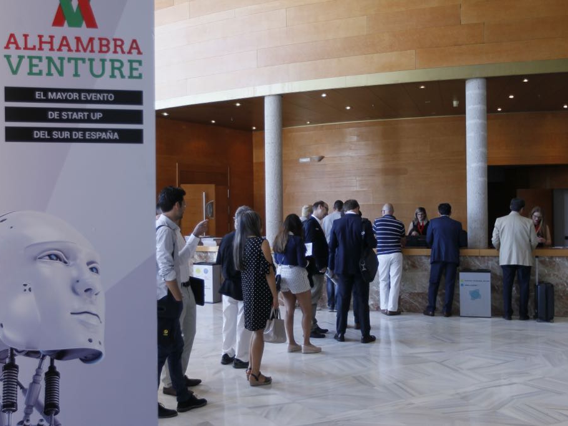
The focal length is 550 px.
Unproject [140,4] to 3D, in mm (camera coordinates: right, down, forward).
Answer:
(-614, -891, 2333)

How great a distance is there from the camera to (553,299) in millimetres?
8274

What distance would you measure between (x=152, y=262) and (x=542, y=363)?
507 centimetres

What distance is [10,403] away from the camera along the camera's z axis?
2184 millimetres

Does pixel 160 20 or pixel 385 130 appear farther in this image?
pixel 385 130

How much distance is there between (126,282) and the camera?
2336 mm

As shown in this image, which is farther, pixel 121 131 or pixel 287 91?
pixel 287 91

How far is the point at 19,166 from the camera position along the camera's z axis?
221cm

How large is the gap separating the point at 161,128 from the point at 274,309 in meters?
8.98

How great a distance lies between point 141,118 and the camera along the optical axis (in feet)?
7.77

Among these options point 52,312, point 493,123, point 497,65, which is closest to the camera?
point 52,312

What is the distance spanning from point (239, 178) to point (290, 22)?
663 cm

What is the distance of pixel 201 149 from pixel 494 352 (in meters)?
10.0

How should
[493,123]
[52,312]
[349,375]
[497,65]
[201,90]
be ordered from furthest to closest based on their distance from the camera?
1. [493,123]
2. [201,90]
3. [497,65]
4. [349,375]
5. [52,312]

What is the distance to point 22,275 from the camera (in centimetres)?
219

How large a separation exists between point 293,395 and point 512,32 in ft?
22.4

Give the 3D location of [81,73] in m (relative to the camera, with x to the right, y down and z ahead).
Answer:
(-0.85, -0.59, 2.30)

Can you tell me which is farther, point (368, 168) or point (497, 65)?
point (368, 168)

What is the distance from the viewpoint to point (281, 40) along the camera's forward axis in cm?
991

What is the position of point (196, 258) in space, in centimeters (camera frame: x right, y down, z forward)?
(-175, 91, 1087)

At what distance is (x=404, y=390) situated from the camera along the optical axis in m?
5.06

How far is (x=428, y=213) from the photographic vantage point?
13.6 metres

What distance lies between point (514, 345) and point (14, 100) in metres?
6.30
